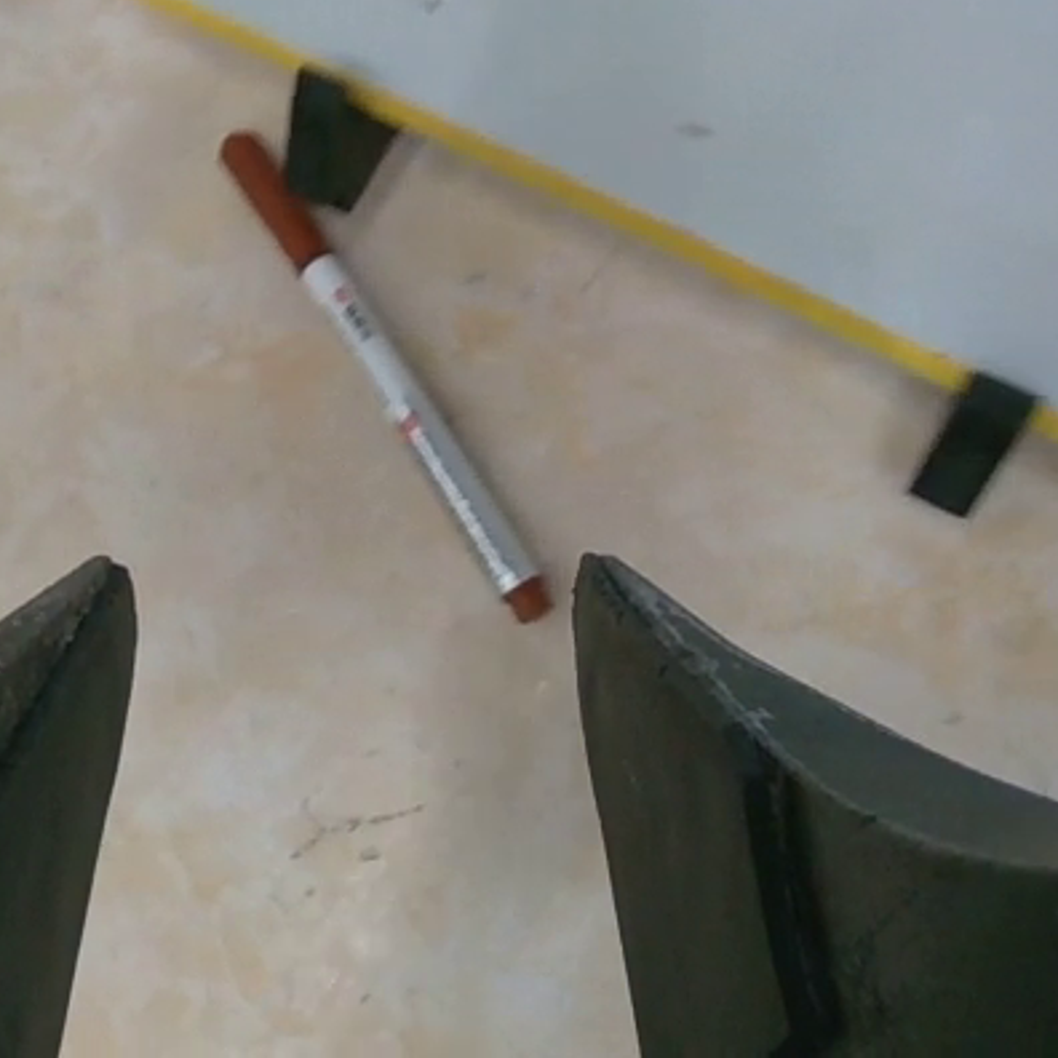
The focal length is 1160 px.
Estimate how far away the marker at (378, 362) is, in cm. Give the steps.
Actual size ≈ 14.2 cm
Edges: (232, 134), (540, 615)
Size in the image = √((540 - 232)² + (615 - 134)²) = 571 px
Depth = focal length × actual size / size in the image = 1160 × 14.2 / 571 = 28.8 cm
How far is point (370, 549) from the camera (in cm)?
27.5
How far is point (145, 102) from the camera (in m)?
0.319
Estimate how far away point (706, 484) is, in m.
0.260
